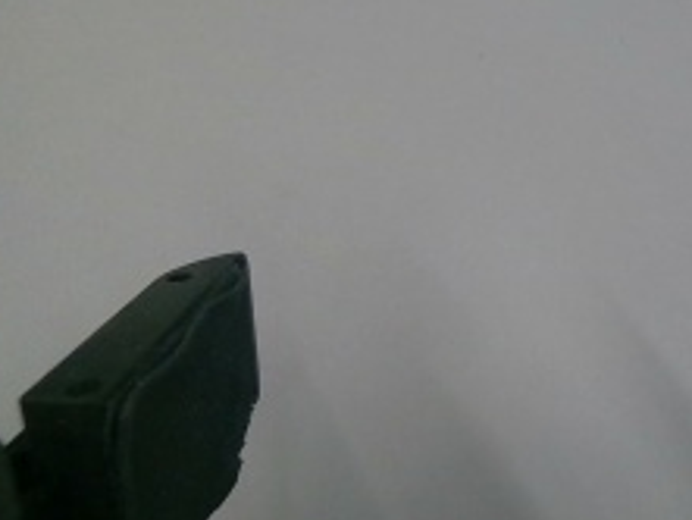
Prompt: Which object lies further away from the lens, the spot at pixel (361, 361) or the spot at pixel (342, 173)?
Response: spot at pixel (342, 173)

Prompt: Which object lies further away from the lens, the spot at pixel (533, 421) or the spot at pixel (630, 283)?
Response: spot at pixel (630, 283)

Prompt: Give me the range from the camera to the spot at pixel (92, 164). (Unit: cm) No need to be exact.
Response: 16

